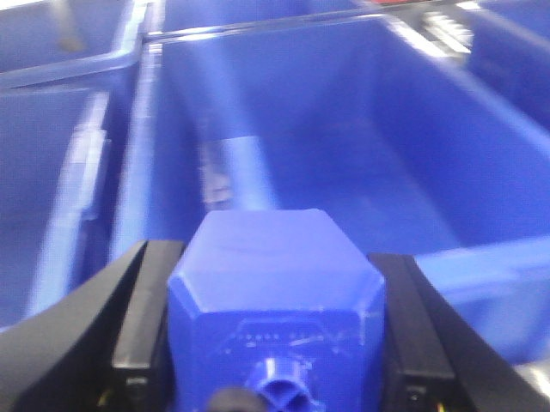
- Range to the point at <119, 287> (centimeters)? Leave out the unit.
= 9.0
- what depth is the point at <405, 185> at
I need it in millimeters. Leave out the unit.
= 574
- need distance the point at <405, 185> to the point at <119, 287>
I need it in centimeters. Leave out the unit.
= 53.1
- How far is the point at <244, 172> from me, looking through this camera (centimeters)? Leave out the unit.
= 62.7
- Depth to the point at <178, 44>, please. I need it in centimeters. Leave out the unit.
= 60.2
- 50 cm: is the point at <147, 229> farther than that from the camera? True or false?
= False
